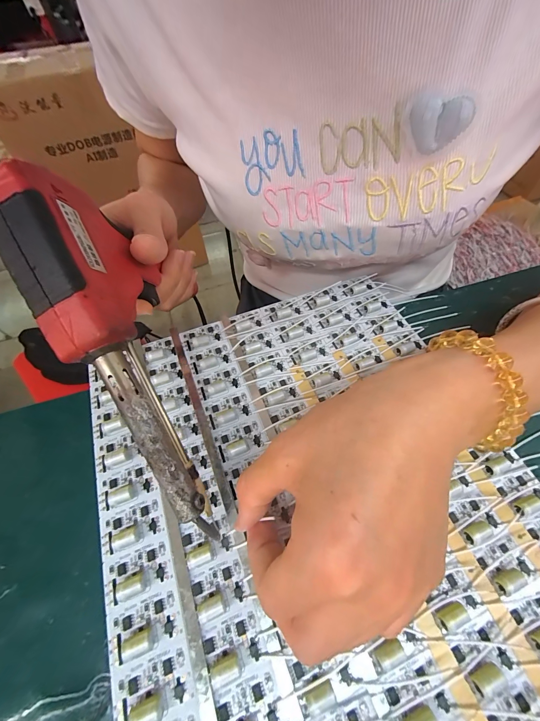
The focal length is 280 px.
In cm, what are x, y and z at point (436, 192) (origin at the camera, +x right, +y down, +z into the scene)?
(10.4, -10.4, 17.7)

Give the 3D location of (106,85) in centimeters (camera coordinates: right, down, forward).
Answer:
(-14.0, -23.5, 24.3)

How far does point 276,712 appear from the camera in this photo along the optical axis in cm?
12.3

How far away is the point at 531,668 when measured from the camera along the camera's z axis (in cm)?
12.8

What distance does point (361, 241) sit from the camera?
0.21 metres

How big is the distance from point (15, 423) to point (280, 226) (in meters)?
0.23

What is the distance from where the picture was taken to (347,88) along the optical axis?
0.16m

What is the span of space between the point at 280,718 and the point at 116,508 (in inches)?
4.86

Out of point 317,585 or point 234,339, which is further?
point 234,339

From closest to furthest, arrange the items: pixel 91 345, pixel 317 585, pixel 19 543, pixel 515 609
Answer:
pixel 317 585
pixel 91 345
pixel 515 609
pixel 19 543

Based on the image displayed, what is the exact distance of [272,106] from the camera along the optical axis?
0.17 meters

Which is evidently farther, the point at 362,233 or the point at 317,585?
the point at 362,233

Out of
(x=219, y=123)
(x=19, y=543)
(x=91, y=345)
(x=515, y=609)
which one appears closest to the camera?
(x=91, y=345)

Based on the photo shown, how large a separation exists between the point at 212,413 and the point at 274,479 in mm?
86

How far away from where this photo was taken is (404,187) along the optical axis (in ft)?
0.58

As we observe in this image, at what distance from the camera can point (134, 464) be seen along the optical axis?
7.02 inches

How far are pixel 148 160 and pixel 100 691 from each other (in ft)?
1.41

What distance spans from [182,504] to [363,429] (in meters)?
0.09

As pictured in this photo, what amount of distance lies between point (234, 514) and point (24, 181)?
18.3cm

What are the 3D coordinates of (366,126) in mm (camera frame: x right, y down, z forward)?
(55, -134, 163)

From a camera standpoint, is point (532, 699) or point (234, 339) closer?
point (532, 699)

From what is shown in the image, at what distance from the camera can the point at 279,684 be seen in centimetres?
12.6

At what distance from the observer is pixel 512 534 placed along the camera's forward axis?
15.4cm
